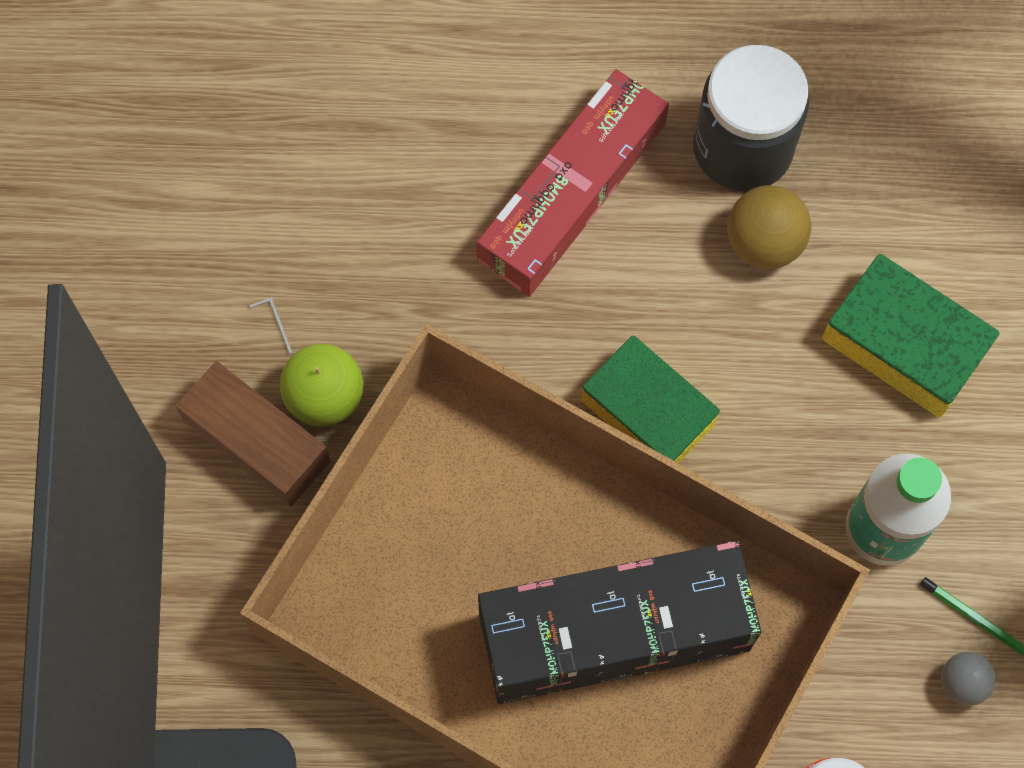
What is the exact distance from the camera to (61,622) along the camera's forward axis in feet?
3.410

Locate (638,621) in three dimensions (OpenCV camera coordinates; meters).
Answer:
(0.091, 0.172, 1.409)

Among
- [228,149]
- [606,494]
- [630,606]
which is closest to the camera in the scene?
[630,606]

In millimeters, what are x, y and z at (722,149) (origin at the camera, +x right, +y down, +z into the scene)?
(167, -186, 1543)

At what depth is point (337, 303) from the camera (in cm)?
157.1

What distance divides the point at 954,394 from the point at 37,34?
2.675 feet

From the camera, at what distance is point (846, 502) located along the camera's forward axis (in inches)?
59.82

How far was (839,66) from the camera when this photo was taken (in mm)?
1642

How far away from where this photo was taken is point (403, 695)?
1.467m

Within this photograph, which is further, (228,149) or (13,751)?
(228,149)

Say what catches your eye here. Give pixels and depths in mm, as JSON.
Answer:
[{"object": "bottle", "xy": [898, 509], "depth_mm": 1401}, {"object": "jar", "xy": [750, 117], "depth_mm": 1507}]

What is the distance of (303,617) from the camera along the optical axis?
4.874ft

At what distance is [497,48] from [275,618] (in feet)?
1.697

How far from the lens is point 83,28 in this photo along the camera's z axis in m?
1.651

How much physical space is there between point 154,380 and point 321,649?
0.845 feet

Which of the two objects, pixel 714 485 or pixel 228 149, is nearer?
pixel 714 485

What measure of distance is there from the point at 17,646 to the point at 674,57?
28.25 inches

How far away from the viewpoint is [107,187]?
160.4 cm
